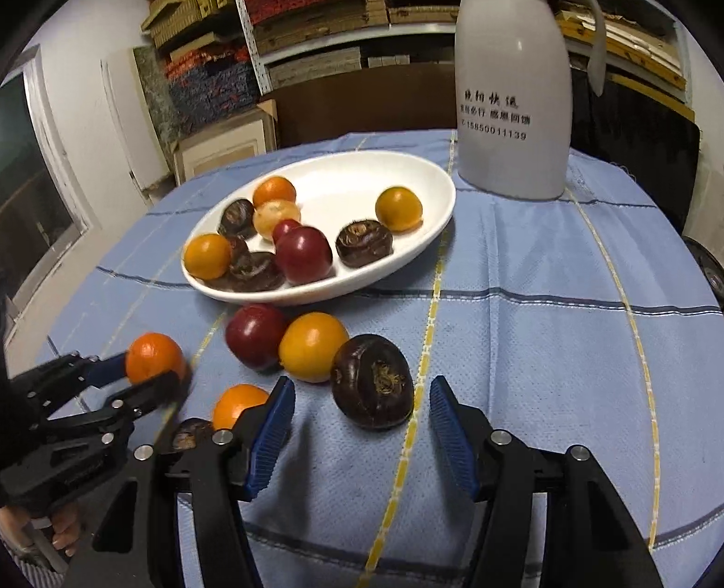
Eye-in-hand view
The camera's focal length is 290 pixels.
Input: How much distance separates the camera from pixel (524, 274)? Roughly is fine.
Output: Approximately 19 cm
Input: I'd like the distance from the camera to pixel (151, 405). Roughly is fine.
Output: Approximately 12 cm
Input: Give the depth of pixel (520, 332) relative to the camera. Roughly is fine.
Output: Approximately 15 cm
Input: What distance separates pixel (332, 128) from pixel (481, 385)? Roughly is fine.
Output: Approximately 112 cm
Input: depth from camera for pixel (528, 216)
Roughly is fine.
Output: Approximately 24 cm
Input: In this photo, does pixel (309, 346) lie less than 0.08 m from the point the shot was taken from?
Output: No
